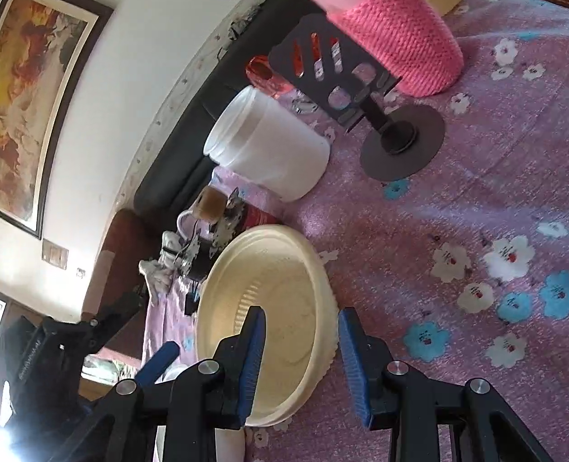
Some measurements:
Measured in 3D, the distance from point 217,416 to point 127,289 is 62.3 in.
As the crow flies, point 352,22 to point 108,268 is 65.7 in.
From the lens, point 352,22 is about 6.2 in away.
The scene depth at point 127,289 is 53.5 in.
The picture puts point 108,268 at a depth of 54.3 in.
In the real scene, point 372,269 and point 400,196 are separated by 2.3 in, point to point.
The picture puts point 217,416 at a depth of 2.5 in.
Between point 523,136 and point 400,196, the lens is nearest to point 523,136.
